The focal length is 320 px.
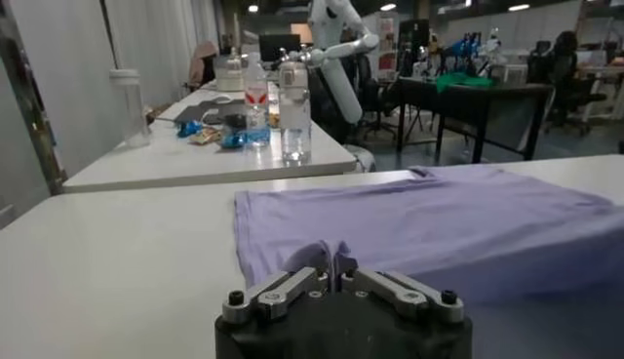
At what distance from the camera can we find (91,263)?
0.368m

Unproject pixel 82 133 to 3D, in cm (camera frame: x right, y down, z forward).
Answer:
(-149.3, -33.3, 206.9)

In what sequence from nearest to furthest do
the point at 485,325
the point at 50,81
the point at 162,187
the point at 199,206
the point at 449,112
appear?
the point at 485,325
the point at 199,206
the point at 162,187
the point at 50,81
the point at 449,112

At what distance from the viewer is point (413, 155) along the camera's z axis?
330.4 centimetres

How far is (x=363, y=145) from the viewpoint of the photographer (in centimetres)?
365.8

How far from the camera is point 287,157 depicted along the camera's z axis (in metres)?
0.720

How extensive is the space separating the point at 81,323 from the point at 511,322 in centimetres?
38.3

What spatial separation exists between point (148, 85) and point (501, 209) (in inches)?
145.11

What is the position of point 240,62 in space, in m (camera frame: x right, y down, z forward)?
(-0.465, -0.785, 2.073)

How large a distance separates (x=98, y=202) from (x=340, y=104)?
193.6 cm

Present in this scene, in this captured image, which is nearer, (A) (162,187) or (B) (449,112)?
(A) (162,187)

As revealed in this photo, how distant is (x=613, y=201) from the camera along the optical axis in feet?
1.635

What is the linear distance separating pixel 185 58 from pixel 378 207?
5.530m

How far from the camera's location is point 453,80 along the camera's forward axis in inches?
102.46

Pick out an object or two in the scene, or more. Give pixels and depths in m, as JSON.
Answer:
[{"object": "shirt", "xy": [458, 224], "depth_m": 0.437}]

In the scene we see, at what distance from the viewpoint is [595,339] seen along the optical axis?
0.261m

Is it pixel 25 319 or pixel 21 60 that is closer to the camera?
pixel 25 319

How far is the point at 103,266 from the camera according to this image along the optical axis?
1.195 feet
